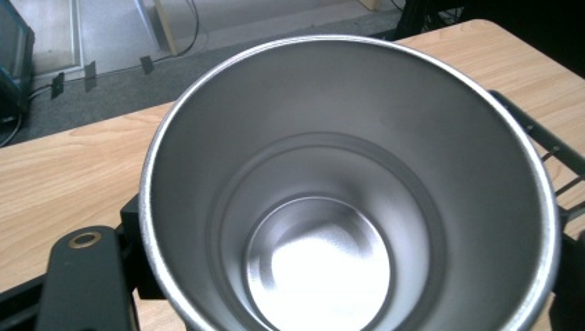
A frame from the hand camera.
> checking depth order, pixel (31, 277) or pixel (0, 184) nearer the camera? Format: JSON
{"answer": "pixel (31, 277)"}
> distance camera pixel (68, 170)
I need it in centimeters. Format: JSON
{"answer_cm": 28.7}
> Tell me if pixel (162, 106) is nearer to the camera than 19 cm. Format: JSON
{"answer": false}
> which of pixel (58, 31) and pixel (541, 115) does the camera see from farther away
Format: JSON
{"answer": "pixel (58, 31)"}
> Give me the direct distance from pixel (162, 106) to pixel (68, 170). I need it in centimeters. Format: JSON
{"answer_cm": 11.1}
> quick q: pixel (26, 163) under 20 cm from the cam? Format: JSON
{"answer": false}
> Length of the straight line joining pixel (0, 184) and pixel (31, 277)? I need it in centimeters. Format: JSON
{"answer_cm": 11.0}
